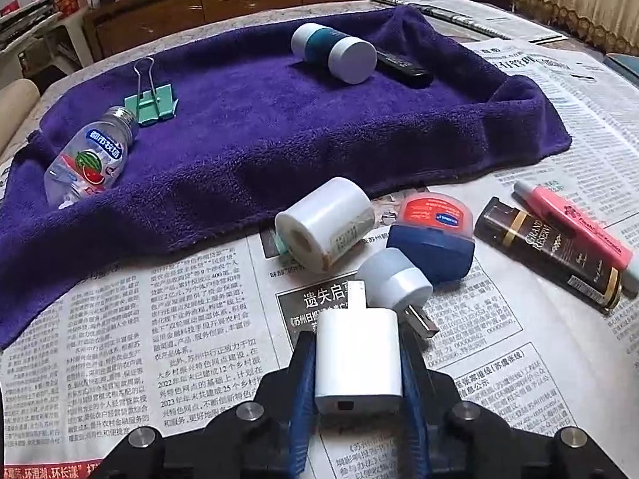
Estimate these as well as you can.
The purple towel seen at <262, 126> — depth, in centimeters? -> About 21.6 cm from the camera.
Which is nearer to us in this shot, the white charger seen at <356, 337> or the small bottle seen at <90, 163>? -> The white charger is the nearer one.
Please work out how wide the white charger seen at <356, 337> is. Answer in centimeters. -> Just about 2.4 cm.
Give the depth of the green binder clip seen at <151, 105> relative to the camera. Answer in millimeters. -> It's 225 mm away.
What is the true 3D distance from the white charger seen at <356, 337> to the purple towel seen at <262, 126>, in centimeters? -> Roughly 16.5 cm in a straight line.
